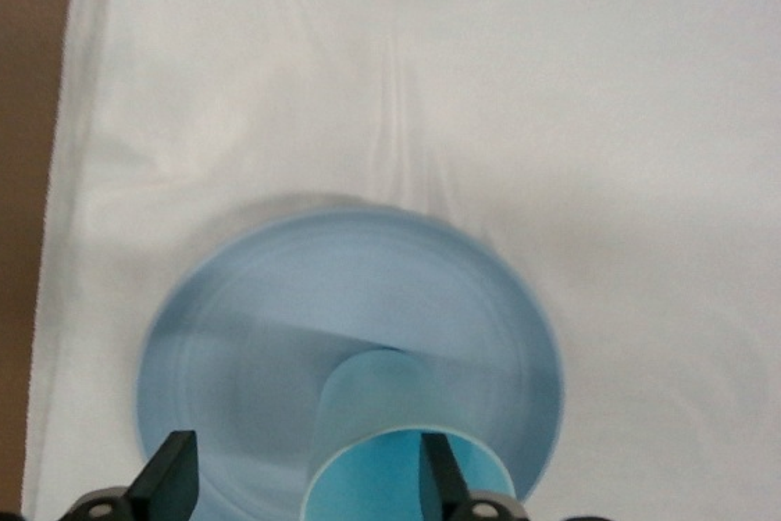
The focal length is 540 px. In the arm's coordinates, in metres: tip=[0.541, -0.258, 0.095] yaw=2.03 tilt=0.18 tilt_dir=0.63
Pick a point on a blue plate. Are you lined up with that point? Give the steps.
Blue plate: at (252, 349)
Where the gripper would land: (307, 453)
Error right in the picture ≈ -0.029 m
Error up in the picture ≈ 0.003 m
Picture right, in the arm's axes = (cos(yaw), sin(yaw)) = (cos(2.03), sin(2.03)) = (-0.443, 0.896)
Picture up, in the arm's axes = (-sin(yaw), cos(yaw)) = (-0.896, -0.443)
Move = error right * picture right + error up * picture up = -0.029 * (-0.443, 0.896) + 0.003 * (-0.896, -0.443) = (0.010, -0.027) m
New position = tip + move = (0.541, -0.258) + (0.010, -0.027) = (0.551, -0.285) m
Distance to move = sqrt(0.010^2 + (-0.027)^2) = 0.029 m
Lined up (within 0.02 m)? 0.029 >= 0.02, so no
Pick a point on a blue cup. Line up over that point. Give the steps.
Blue cup: at (399, 482)
Where the gripper would land: (307, 453)
Error right in the picture ≈ 0.036 m
Error up in the picture ≈ -0.042 m
Picture right, in the arm's axes = (cos(yaw), sin(yaw)) = (cos(2.03), sin(2.03)) = (-0.443, 0.896)
Picture up, in the arm's axes = (-sin(yaw), cos(yaw)) = (-0.896, -0.443)
Move = error right * picture right + error up * picture up = 0.036 * (-0.443, 0.896) + (-0.042) * (-0.896, -0.443) = (0.022, 0.051) m
New position = tip + move = (0.541, -0.258) + (0.022, 0.051) = (0.563, -0.207) m
Distance to move = sqrt(0.022^2 + 0.051^2) = 0.056 m
Already lined up (within 0.02 m)? 0.056 >= 0.02, so no
